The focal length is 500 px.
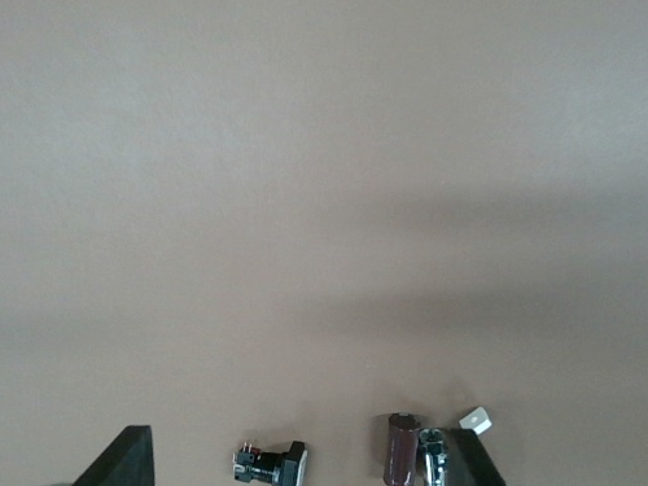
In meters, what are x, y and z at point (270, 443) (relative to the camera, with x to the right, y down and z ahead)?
(-0.050, 0.187, 0.458)

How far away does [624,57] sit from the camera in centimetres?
40.8

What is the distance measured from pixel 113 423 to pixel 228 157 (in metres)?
0.265

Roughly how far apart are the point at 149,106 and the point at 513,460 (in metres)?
0.453

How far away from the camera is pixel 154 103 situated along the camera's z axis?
1.355 feet

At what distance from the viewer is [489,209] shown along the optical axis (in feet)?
1.397

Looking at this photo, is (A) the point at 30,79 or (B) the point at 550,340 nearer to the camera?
(A) the point at 30,79

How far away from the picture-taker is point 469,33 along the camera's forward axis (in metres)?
0.405

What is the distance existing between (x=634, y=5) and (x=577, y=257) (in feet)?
0.673

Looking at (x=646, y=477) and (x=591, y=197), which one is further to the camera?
(x=646, y=477)

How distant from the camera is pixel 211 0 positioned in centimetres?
40.1

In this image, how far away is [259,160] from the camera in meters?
0.420

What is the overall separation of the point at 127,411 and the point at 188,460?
73 mm

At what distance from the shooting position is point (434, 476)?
443mm

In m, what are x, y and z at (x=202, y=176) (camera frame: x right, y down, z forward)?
(-0.101, -0.055, 0.422)

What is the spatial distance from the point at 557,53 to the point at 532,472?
37.5cm

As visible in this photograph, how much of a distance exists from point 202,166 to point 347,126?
4.89 inches

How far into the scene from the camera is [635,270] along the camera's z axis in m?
0.434

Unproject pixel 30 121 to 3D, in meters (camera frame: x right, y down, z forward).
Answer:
(-0.239, -0.099, 0.415)

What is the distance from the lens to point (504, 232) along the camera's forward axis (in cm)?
42.9

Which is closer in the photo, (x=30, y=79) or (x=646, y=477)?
(x=30, y=79)
